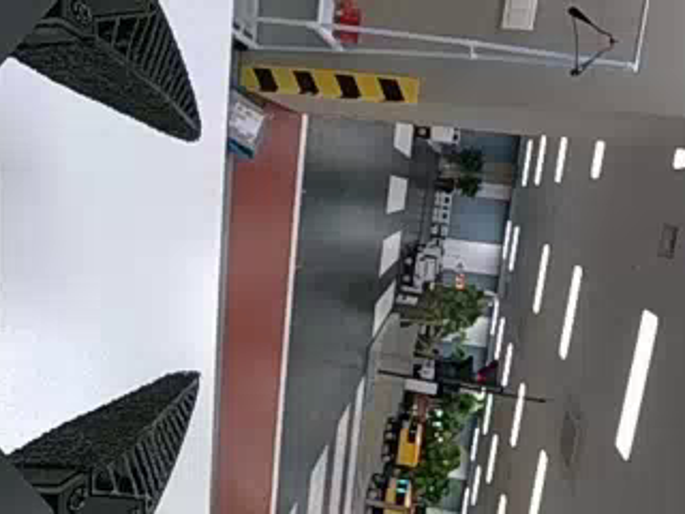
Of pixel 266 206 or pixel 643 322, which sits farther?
pixel 643 322

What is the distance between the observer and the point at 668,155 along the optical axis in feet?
11.86

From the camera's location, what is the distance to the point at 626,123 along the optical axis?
1.86 metres

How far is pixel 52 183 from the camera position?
0.29 m

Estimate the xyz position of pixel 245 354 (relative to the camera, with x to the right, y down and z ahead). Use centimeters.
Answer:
(-55.9, 56.7, 275.7)

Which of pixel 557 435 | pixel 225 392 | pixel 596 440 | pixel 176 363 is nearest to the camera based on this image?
pixel 176 363

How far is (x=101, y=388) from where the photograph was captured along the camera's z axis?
35.2 cm

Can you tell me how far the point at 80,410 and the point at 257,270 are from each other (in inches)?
94.96

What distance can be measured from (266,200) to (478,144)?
1045.2cm

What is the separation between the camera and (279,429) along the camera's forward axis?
3375 millimetres

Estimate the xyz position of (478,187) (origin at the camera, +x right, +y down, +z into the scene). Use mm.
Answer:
(3616, -1848, 12030)

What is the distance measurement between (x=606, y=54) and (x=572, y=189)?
5.70 metres

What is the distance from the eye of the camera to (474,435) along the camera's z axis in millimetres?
12060

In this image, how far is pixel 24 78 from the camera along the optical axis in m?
0.26

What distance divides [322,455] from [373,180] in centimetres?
300.1

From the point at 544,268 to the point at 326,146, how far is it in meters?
5.70

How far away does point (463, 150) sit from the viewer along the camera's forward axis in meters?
12.11

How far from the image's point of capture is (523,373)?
8.55m

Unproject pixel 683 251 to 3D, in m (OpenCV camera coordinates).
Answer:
(2.501, -0.039, 3.166)

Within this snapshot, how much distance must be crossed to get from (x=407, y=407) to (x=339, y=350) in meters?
7.80

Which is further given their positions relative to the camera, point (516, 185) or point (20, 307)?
point (516, 185)

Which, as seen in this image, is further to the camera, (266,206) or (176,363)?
(266,206)

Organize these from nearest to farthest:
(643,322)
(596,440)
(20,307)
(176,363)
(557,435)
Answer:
(20,307) < (176,363) < (643,322) < (596,440) < (557,435)
